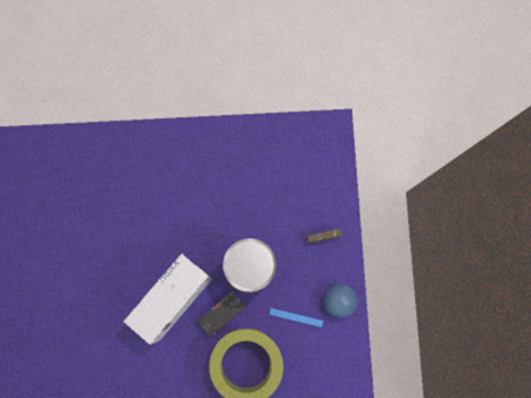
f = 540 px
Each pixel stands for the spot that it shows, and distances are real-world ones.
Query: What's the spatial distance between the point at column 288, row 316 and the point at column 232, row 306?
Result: 9 cm
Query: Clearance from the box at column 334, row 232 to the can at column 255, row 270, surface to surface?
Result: 6 cm
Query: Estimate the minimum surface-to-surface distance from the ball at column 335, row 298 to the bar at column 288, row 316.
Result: 2 cm
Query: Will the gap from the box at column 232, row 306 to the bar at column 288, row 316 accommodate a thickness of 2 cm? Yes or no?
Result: Yes
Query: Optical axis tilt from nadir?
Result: 11°
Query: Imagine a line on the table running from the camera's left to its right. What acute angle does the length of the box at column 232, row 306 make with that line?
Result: 40°
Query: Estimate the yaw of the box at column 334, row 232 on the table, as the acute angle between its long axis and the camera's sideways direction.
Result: 13°
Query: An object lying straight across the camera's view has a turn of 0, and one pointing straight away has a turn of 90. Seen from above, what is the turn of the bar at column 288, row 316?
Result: 13°
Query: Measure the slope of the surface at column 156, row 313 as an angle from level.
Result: 0°
